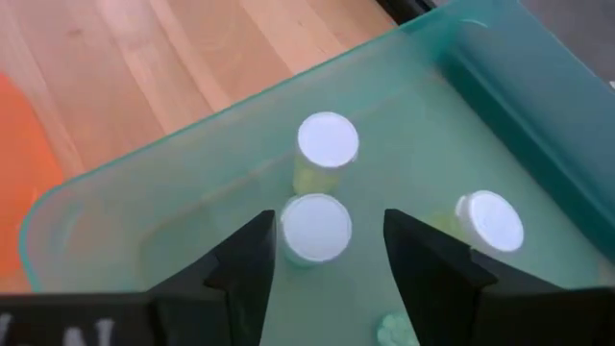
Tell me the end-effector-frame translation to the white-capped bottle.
left 0.7cm, down 0.3cm and forward 0.4cm
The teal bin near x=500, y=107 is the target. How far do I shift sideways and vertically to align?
right 11.5cm and up 2.5cm
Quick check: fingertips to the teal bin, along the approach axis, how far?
10.8cm
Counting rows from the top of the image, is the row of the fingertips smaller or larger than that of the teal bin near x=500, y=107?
larger
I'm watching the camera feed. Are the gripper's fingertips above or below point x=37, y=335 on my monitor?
above
